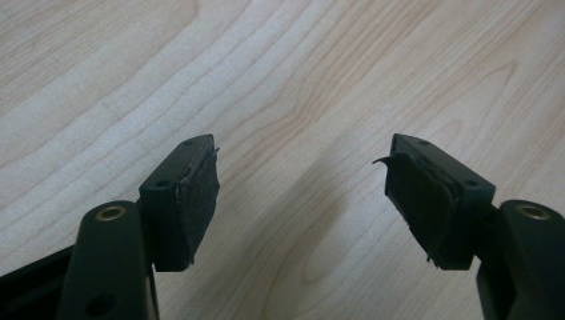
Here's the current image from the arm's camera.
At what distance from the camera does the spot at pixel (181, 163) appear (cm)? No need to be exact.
Its depth is about 8 cm.
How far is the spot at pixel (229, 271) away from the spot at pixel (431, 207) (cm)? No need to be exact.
The distance is about 8 cm.
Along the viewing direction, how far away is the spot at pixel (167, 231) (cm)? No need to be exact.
7 cm from the camera.
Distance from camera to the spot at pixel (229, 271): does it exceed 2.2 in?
Yes
